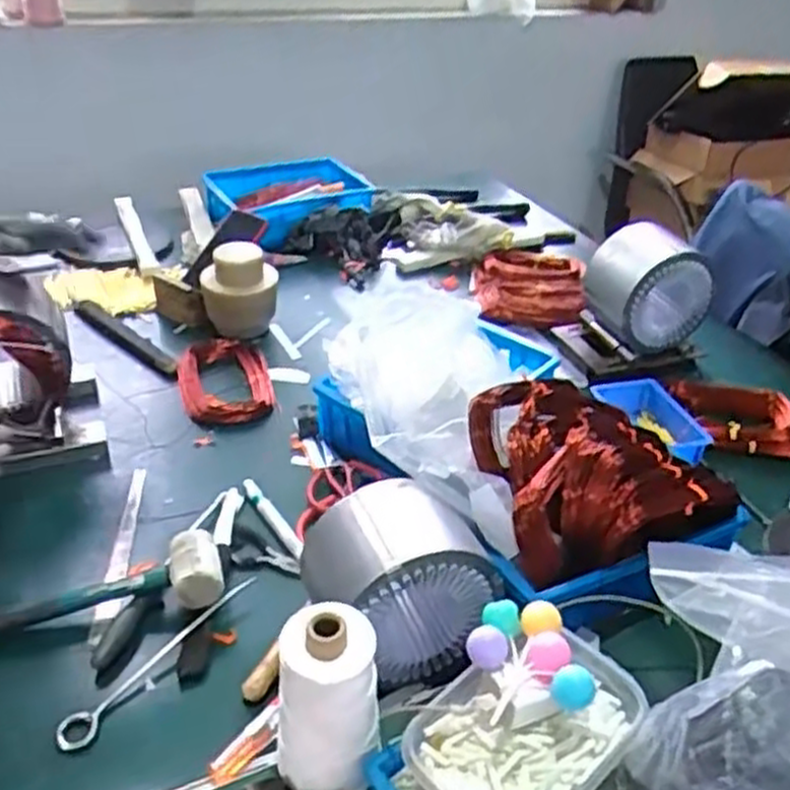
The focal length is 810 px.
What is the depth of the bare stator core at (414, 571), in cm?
72.9
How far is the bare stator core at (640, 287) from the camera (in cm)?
117.0
